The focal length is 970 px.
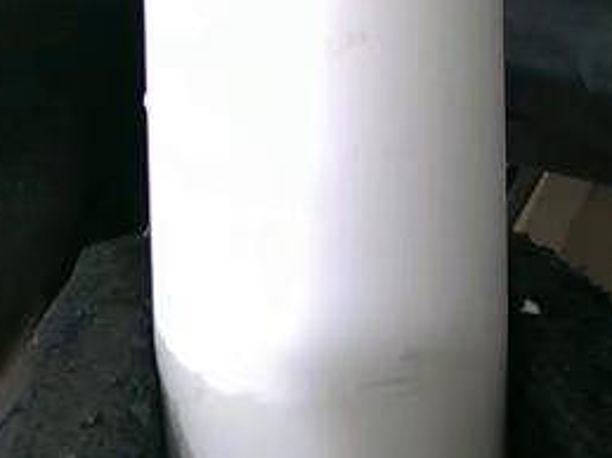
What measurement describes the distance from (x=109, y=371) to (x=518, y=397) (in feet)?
0.097

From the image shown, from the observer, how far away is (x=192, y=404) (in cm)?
6.8

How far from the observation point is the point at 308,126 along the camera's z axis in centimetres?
6.5

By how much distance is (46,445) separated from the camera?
2.43 inches

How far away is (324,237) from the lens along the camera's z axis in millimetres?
65

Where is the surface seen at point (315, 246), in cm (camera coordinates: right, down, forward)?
(0.1, 0.1, 6.5)

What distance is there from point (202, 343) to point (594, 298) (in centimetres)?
3.2

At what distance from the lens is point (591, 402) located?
6.7 cm

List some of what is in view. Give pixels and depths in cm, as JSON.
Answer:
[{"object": "leg", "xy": [324, 208], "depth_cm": 6.5}]

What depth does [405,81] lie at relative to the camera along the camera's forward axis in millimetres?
66

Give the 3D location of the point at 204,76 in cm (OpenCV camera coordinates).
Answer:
(-0.7, -1.1, 6.8)

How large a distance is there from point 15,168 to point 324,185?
0.297 metres

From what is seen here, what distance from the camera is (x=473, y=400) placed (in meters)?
0.069

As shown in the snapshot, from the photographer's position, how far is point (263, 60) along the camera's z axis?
0.066 m
